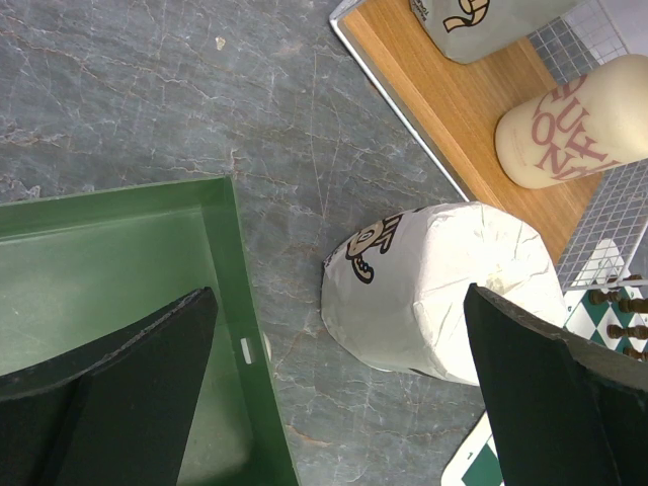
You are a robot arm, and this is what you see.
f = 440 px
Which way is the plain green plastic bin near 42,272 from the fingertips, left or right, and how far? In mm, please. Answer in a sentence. I need to move sideways to line up with the plain green plastic bin near 42,272, and the move is 155 millimetres to the left.
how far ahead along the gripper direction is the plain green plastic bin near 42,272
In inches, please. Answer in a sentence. The fingertips would draw even with the plain green plastic bin near 42,272 after a forward move of 2.0 inches.
